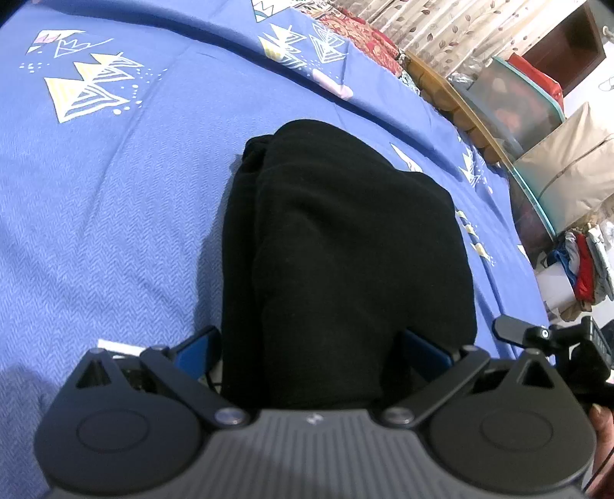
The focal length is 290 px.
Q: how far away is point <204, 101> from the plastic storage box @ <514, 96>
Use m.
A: 1.369 m
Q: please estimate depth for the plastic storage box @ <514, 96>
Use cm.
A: 90.2 cm
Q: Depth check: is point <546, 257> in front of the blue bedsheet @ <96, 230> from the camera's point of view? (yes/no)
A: no
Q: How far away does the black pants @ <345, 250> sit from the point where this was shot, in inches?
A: 5.4 in
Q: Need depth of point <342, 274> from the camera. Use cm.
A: 12.9 cm
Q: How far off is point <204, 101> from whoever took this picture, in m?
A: 0.238 m
